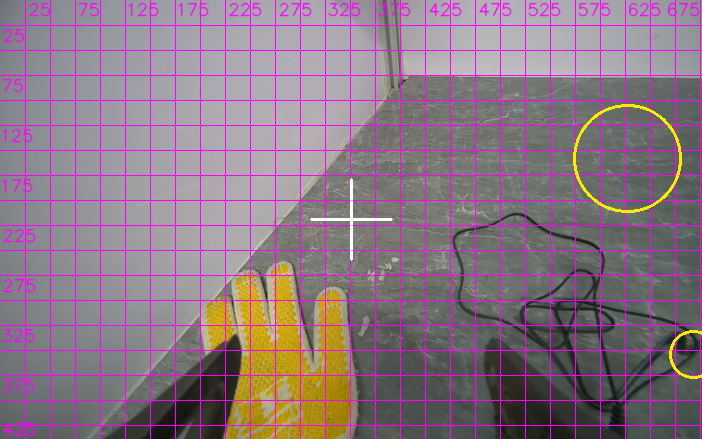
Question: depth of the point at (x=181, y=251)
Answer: about 11.1 inches

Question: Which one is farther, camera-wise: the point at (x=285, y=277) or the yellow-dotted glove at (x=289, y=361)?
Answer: the point at (x=285, y=277)

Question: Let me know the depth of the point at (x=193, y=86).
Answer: about 10.0 inches

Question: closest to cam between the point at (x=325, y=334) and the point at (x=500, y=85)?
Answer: the point at (x=325, y=334)

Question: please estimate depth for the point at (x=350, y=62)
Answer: about 17.7 inches

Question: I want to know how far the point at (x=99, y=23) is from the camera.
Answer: about 7.5 inches

